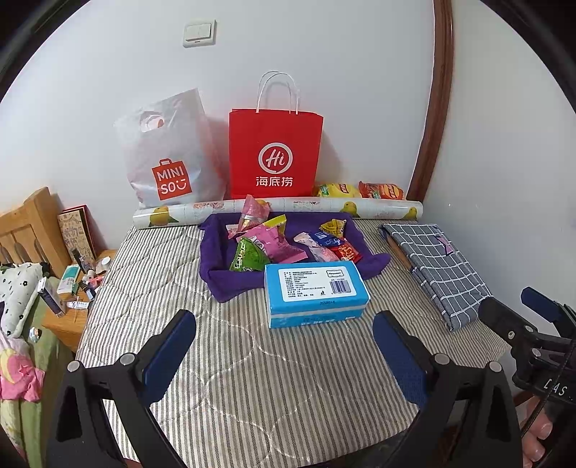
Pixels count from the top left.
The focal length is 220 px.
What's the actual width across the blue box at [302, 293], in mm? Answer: about 99 millimeters
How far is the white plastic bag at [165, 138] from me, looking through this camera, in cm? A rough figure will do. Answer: about 39 centimeters
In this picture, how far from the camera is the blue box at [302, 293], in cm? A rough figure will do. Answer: about 32 centimeters
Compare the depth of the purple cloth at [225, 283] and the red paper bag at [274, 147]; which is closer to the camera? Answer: the purple cloth
